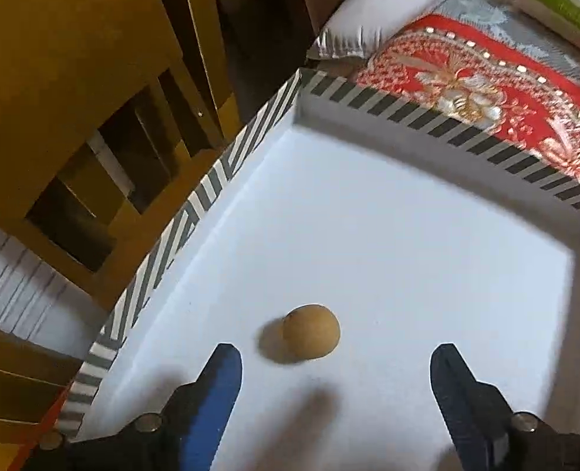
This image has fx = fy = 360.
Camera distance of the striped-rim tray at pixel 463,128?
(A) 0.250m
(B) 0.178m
B
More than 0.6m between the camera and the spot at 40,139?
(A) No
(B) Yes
A
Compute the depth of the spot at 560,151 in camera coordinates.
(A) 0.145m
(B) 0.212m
B
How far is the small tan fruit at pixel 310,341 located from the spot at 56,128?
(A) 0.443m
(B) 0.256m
A
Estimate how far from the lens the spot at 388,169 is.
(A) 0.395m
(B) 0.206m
B
